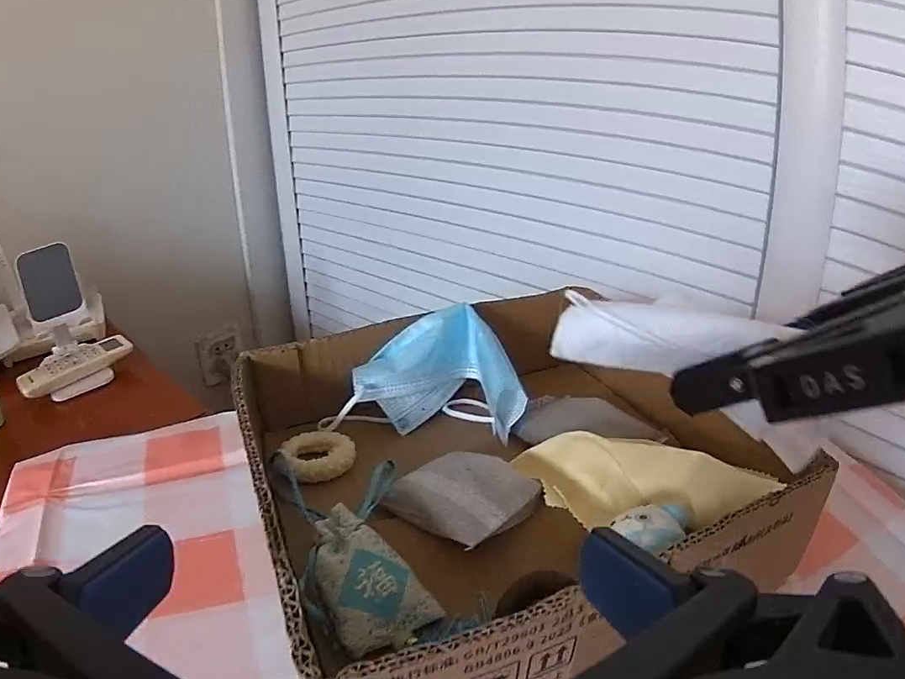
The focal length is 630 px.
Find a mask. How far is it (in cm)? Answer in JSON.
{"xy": [414, 375], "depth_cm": 38.9}
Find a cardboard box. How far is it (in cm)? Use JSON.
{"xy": [292, 386], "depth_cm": 40.2}
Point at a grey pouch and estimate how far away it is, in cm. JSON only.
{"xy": [460, 496], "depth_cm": 30.0}
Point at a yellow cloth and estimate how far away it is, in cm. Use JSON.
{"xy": [596, 477], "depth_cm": 31.6}
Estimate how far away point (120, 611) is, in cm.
10.8
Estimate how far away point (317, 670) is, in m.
0.18
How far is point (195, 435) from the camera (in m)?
0.43
